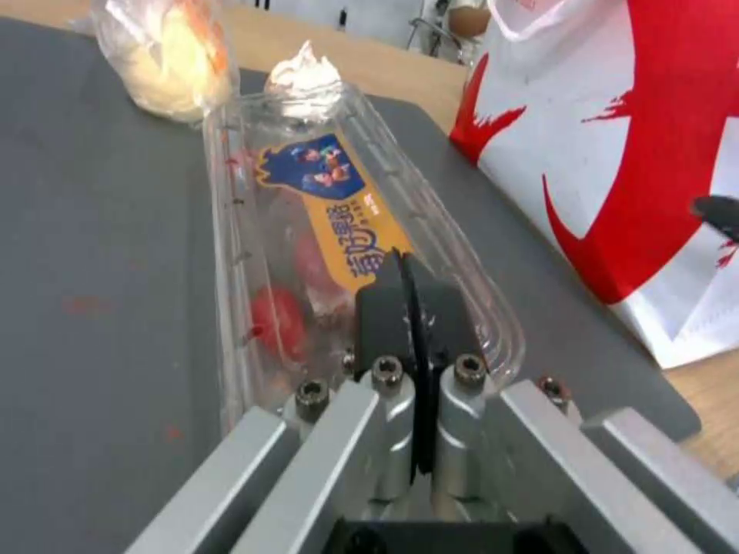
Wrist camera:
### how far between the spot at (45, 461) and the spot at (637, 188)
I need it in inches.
13.1

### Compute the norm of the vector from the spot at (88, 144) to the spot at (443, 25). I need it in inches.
87.9

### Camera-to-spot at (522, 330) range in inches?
9.8

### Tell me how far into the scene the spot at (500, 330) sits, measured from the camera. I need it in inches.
9.7

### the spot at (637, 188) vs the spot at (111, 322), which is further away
spot at (637, 188)

